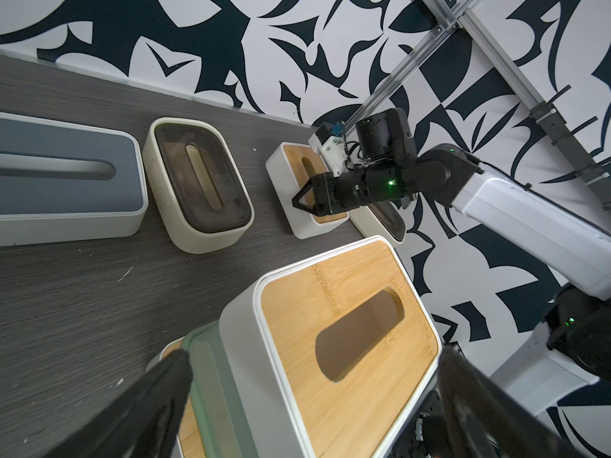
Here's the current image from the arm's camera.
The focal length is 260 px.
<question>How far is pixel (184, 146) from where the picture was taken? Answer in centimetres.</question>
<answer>Approximately 39.6 centimetres.</answer>
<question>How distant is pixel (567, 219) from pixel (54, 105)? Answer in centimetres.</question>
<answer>I get 68.3 centimetres.</answer>
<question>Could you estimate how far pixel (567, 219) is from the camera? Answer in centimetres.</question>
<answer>Roughly 27.9 centimetres.</answer>
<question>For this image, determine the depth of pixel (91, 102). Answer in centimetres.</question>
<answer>Estimated at 40.9 centimetres.</answer>
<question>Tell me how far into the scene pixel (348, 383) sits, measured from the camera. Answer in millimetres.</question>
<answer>Depth: 170 millimetres.</answer>
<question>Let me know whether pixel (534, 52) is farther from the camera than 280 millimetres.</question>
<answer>Yes.</answer>
